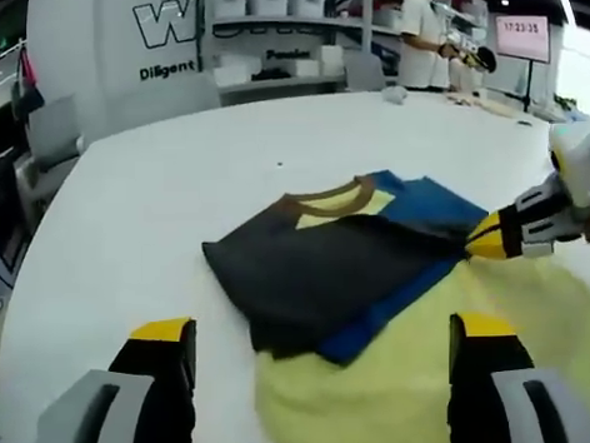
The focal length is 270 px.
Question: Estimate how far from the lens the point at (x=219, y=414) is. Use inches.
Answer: 5.5 in

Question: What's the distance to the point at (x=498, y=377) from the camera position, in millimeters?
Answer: 53 mm

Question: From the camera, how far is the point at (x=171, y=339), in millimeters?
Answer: 85 mm

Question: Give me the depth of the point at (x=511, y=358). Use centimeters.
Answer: 5.9 cm

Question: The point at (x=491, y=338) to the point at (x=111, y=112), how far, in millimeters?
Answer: 1144 mm

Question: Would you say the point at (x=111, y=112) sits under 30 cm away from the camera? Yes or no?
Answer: no

